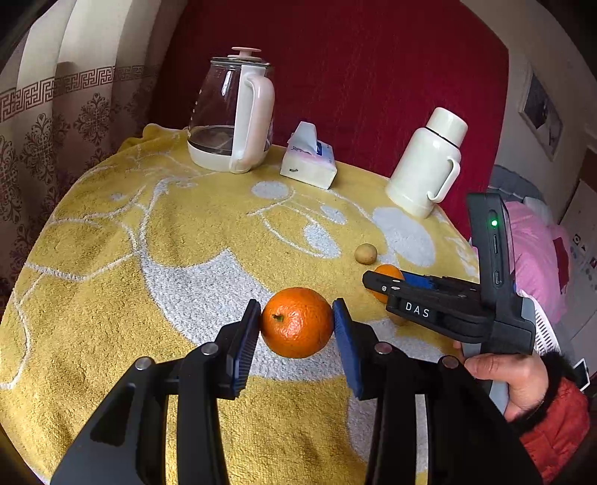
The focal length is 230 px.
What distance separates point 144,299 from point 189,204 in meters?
0.135

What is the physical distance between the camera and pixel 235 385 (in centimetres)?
6.6

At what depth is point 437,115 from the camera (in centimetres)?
34.9

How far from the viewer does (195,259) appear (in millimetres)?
205

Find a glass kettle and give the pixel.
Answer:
(231,115)

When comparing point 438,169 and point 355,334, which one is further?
point 438,169

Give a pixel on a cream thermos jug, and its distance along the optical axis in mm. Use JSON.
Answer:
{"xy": [428, 164], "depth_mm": 386}

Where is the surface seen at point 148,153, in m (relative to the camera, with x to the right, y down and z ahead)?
(-0.245, -0.154, 0.301)

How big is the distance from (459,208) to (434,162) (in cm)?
86.9

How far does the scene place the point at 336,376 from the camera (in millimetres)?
161

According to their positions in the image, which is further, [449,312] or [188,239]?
[188,239]

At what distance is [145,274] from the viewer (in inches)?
6.76

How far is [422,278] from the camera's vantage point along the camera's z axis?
0.223 metres

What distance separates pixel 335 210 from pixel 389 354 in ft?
0.909

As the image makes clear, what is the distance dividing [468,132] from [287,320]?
1.306 meters

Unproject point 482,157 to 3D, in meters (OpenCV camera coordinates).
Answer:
(1.033, -0.488, 0.886)

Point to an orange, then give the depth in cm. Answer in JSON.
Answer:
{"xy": [297, 321], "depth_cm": 10.5}

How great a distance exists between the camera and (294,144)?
0.366 meters

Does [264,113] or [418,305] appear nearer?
[418,305]

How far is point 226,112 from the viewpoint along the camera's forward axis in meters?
0.287

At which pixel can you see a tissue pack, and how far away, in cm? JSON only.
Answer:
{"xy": [309, 164], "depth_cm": 36.8}
